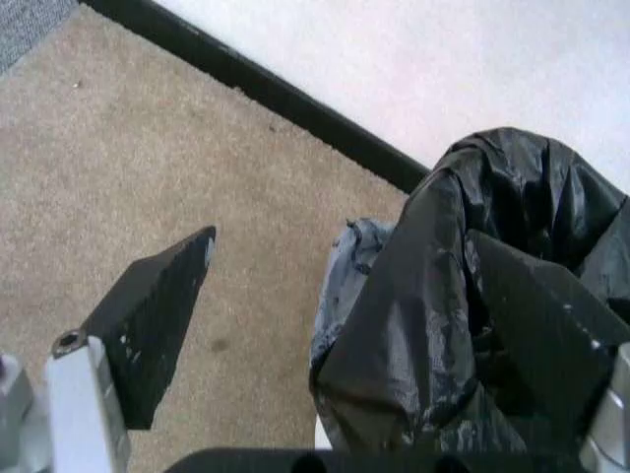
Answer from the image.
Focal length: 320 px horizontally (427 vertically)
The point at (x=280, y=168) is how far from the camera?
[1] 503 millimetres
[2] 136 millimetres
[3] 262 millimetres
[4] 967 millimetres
[1] 503 millimetres
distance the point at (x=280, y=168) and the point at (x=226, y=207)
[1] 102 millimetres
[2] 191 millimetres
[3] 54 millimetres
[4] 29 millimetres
[1] 102 millimetres
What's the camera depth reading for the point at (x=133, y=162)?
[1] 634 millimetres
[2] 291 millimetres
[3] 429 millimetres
[3] 429 millimetres
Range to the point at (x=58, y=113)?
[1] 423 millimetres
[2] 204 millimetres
[1] 423 millimetres
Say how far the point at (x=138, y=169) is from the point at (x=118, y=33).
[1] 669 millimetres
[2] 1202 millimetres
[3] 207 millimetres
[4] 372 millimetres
[3] 207 millimetres
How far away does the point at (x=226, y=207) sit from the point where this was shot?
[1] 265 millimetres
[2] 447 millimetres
[2] 447 millimetres
